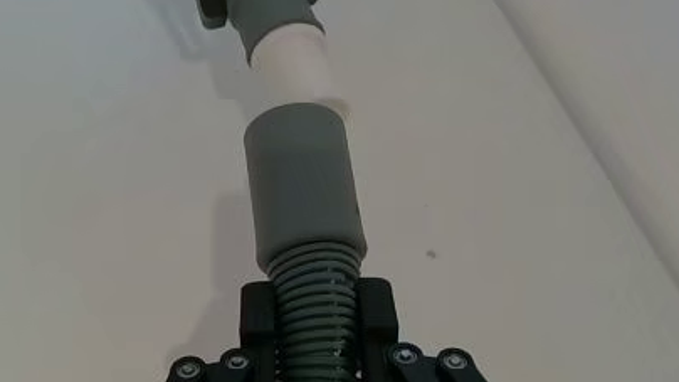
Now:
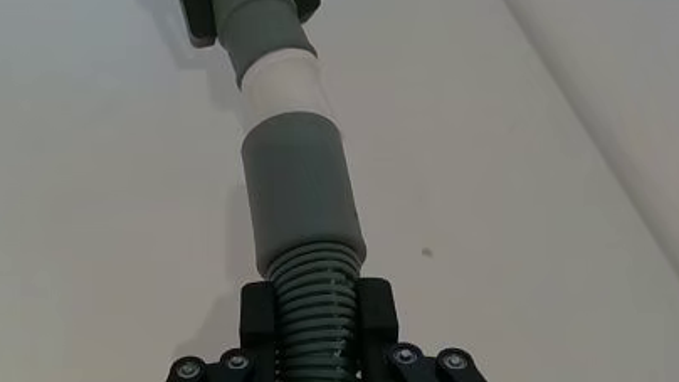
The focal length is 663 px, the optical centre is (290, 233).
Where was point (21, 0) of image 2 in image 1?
[27, 0]
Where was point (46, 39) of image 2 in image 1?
[52, 38]
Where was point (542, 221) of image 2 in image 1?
[538, 217]
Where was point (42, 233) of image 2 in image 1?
[51, 228]
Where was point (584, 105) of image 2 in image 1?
[577, 104]
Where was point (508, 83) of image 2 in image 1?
[504, 83]
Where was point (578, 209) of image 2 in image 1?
[574, 206]
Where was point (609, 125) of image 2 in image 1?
[602, 124]
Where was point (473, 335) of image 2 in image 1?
[473, 328]
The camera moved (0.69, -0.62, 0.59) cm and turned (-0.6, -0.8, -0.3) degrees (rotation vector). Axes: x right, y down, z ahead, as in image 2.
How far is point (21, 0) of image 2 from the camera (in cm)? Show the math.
In image 1: (27, 0)
Lens distortion: small
With the camera's turn undone = (27, 0) rotated by (0.6, 0.8, 0.3) degrees = (38, -8)
Parallax in x = 38 - 21 = 17 px
Pixels from centre = 38 - 290 = -252 px
Depth = (focal length * move right - pixels from centre * move ahead) / parallax = (663 * 0.69 - (-252) * 0.59) / 17 = (457.47 - (-148.68)) / 17 = 606.15 / 17 = 35.7 cm
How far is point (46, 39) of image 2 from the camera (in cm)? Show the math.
In image 1: (52, 38)
Lens distortion: small
With the camera's turn undone = (52, 38) rotated by (0.6, 0.8, 0.3) degrees = (63, 30)
Parallax in x = 63 - 46 = 17 px
Pixels from centre = 63 - 290 = -227 px
Depth = (focal length * move right - pixels from centre * move ahead) / parallax = (663 * 0.69 - (-227) * 0.59) / 17 = (457.47 - (-133.93)) / 17 = 591.4 / 17 = 34.8 cm
